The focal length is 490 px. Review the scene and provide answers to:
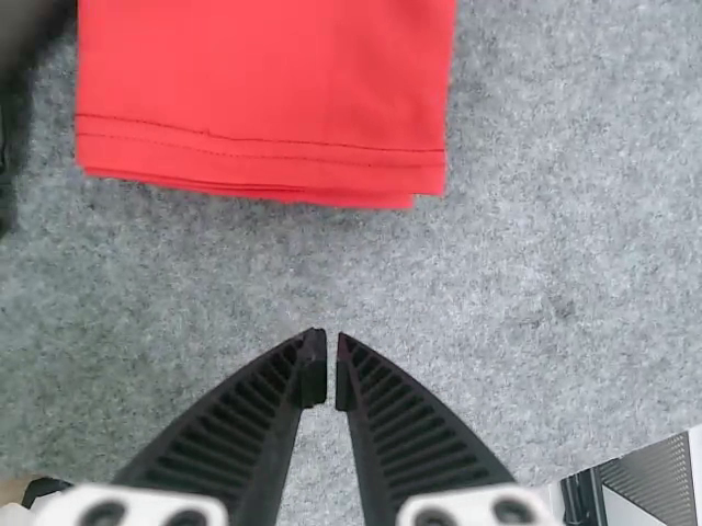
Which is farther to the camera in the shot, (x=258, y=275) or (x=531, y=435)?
(x=531, y=435)

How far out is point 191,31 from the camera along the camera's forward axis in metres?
0.179

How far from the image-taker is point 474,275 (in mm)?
258

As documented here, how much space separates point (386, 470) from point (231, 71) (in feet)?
0.509

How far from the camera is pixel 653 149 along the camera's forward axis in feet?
0.922

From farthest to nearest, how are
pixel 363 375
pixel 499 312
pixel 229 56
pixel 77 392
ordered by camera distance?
1. pixel 499 312
2. pixel 77 392
3. pixel 229 56
4. pixel 363 375

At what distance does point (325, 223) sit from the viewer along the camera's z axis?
0.230m

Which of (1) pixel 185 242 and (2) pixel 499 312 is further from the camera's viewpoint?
(2) pixel 499 312

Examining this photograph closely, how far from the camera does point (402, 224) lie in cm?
24.2

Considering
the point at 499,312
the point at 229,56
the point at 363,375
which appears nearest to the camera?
the point at 363,375

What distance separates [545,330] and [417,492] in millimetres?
218

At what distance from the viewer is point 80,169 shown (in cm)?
19.7

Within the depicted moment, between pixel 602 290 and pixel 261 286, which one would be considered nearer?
pixel 261 286

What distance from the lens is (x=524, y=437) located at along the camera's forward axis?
281 mm

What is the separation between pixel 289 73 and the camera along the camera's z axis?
0.189 metres

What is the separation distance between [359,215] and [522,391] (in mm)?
138

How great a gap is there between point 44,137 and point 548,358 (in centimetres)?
26.5

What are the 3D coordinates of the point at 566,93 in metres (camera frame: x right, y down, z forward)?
(0.107, -0.089, 0.259)

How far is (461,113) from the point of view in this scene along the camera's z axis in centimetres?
24.3

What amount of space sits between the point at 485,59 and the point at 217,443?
0.727 ft

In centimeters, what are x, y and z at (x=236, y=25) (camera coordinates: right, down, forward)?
(-4.6, -8.8, 18.3)

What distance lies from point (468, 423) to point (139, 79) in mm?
225

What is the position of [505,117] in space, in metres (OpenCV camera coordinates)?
(0.072, -0.074, 0.251)
